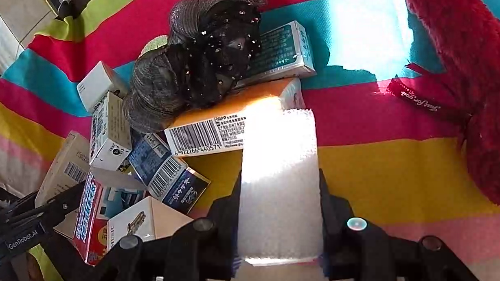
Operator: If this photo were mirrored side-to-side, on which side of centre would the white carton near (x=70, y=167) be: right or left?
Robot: right
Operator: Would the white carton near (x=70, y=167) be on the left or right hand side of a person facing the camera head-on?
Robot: right
